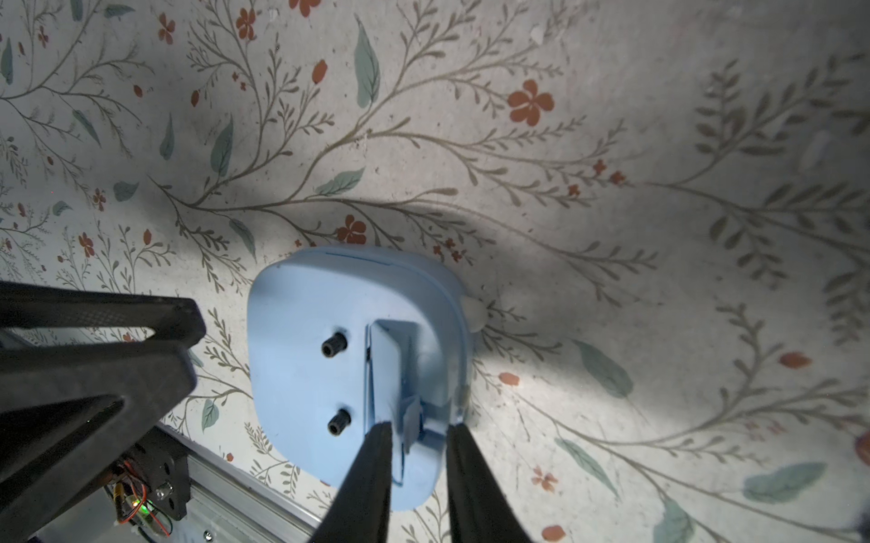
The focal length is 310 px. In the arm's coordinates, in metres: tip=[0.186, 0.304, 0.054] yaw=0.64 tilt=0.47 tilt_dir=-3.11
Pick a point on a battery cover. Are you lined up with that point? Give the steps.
Battery cover: at (386, 371)
Where the gripper would land: (435, 417)
Offset right in the picture ≈ -0.015 m
Offset up in the picture ≈ 0.015 m
Picture right, in the arm's axes = (cos(yaw), sin(yaw)) = (cos(0.64), sin(0.64)) = (0.802, 0.597)
Picture up, in the arm's axes = (-sin(yaw), cos(yaw)) = (-0.597, 0.802)
Move = offset right · picture right + offset up · picture up = -0.015 · (0.802, 0.597) + 0.015 · (-0.597, 0.802) = (-0.021, 0.003) m
New position = tip + move = (0.186, 0.304) + (-0.021, 0.003) = (0.165, 0.307) m
Length of the move = √((-0.021)² + 0.003²) = 0.021 m
Lined up (within 0.02 m)? 0.021 ≥ 0.02, so no
